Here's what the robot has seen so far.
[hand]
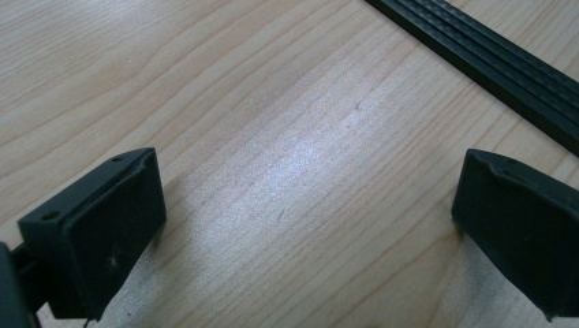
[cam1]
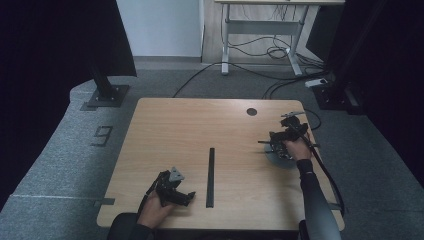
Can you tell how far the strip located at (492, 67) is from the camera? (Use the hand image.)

The camera is 113 millimetres from the strip located at (492, 67).

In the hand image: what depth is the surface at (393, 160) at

It's roughly 103 millimetres from the lens.

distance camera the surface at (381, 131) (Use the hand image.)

It's 107 millimetres away.

